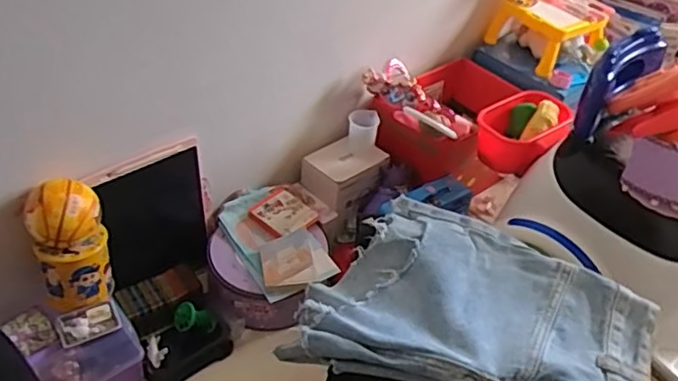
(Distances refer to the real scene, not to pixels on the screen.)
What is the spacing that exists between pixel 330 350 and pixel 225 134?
0.53 metres

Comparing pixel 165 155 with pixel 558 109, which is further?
pixel 558 109

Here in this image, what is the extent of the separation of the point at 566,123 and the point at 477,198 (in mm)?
331

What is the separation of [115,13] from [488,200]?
830mm

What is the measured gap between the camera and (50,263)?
2.626ft

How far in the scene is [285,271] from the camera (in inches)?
37.23

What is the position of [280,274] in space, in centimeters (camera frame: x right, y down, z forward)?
(-9.1, 13.2, 94.6)

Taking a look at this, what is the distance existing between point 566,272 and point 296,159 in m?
0.59

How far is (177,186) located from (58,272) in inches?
12.14

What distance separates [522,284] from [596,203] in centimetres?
31.4

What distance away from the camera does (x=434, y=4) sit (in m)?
1.19

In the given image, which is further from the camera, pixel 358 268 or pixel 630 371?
pixel 358 268

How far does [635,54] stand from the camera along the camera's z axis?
85.6cm

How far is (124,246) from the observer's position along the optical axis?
111.6 cm

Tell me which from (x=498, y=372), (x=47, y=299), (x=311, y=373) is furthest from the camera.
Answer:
(x=311, y=373)

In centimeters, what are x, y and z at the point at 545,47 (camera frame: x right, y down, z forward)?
(42.4, -29.3, 122.8)

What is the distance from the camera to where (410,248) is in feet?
2.31

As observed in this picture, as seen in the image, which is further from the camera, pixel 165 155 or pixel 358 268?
pixel 165 155

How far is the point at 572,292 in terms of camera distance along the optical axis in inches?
26.49

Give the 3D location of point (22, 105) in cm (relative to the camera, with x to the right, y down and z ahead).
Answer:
(-41.1, -11.0, 78.3)

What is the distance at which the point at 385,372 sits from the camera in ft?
1.95

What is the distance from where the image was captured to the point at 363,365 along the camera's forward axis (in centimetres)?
60.1

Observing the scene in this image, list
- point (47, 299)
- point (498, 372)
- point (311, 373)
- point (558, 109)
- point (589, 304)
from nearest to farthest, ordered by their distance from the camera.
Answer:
point (498, 372) → point (589, 304) → point (47, 299) → point (311, 373) → point (558, 109)
